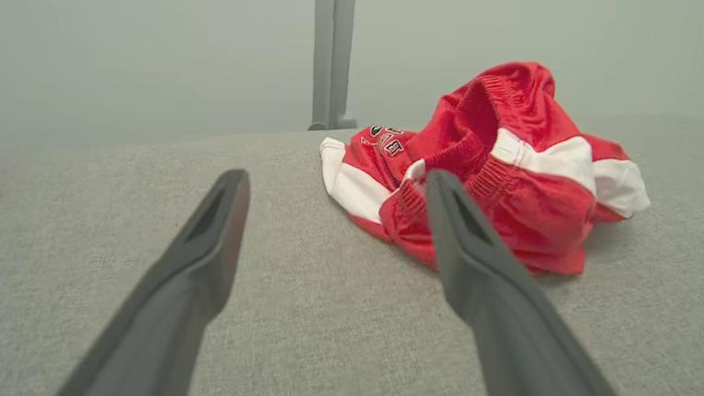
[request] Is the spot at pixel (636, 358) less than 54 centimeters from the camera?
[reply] Yes.
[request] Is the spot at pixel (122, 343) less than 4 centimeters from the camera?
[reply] No.
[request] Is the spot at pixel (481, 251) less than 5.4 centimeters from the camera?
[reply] No.
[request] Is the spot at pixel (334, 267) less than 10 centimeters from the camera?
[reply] No.
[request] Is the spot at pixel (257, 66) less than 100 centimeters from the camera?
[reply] Yes.
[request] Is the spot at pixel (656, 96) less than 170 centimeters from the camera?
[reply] Yes.
